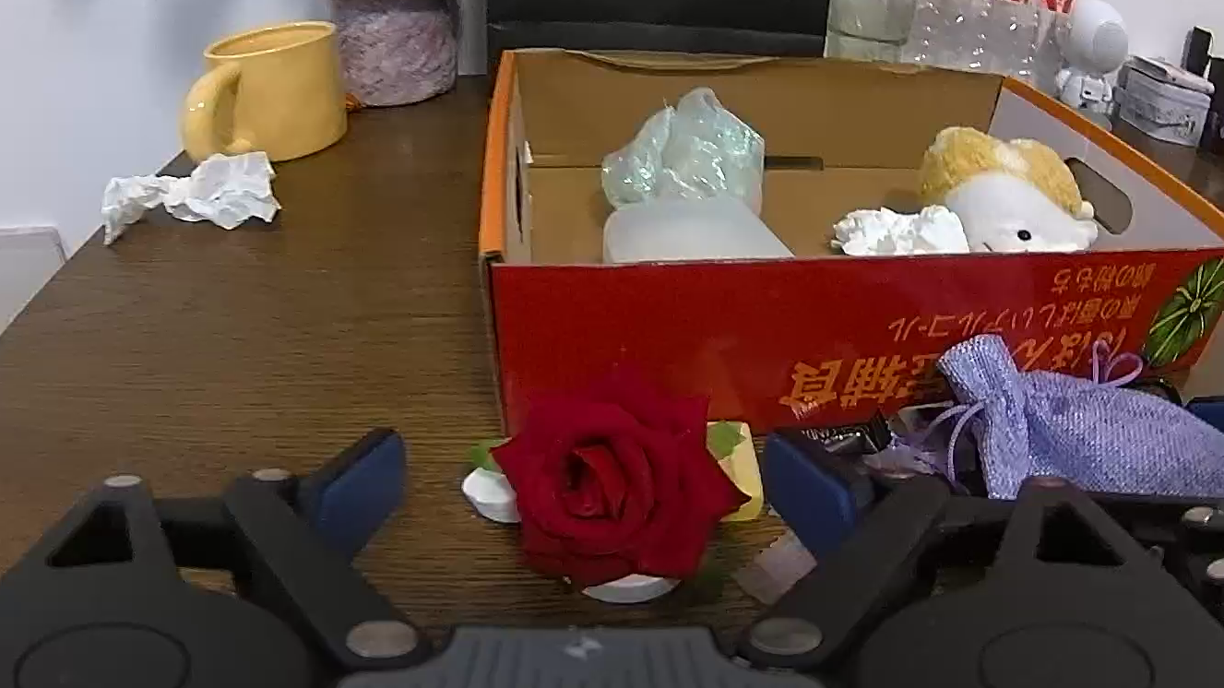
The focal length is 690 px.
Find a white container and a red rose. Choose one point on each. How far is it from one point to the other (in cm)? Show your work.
White container: pixel (692, 232), depth ≈ 25.5 cm
Red rose: pixel (613, 481), depth ≈ 15.1 cm
Offset in the image plane ≈ 7.0 cm
Depth offset = 25.5 - 15.1 = 10.4 cm
Distance = √(offset in the image plane² + depth offset²) = √(7.0² + 10.4²) = 12.5 cm
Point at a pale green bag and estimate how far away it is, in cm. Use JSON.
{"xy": [687, 154], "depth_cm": 30.8}
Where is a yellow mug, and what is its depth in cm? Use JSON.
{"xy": [267, 103], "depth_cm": 39.9}
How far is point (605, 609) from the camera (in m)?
0.167
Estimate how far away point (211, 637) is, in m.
0.053
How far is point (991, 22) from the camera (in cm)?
53.9
